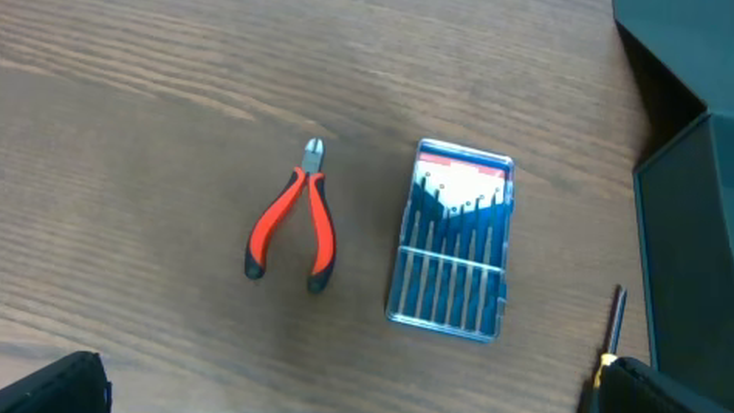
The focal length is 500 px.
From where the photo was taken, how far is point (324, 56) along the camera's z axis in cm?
40.1

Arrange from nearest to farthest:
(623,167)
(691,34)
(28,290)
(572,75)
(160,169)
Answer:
1. (28,290)
2. (160,169)
3. (623,167)
4. (572,75)
5. (691,34)

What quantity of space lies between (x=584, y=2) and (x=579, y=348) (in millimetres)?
314

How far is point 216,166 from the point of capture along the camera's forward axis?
0.349 m

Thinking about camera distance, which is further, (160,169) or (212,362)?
(160,169)

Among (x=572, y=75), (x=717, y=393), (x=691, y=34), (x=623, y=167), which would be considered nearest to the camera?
(x=717, y=393)

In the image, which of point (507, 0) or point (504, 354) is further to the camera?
point (507, 0)

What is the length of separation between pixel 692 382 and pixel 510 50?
0.909 ft

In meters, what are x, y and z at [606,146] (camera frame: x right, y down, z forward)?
(0.185, -0.047, 0.392)

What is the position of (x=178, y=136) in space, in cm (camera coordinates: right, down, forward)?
(-13.5, -5.0, 35.6)

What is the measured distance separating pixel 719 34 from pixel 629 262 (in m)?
0.255

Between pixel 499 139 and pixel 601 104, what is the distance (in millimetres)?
98

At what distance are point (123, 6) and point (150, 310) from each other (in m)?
0.256

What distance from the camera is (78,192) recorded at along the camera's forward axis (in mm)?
330

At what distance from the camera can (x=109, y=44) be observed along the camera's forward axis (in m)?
0.385

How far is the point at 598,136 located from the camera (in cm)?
39.6

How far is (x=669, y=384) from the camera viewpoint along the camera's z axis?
3.22 inches

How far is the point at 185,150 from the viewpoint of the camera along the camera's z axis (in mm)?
352

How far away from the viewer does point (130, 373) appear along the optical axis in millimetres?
287

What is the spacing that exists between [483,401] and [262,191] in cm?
19.5

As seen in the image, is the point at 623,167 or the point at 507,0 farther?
the point at 507,0

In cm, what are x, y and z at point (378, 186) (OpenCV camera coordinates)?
(0.8, -1.4, 35.6)

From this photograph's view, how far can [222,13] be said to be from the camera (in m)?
0.409
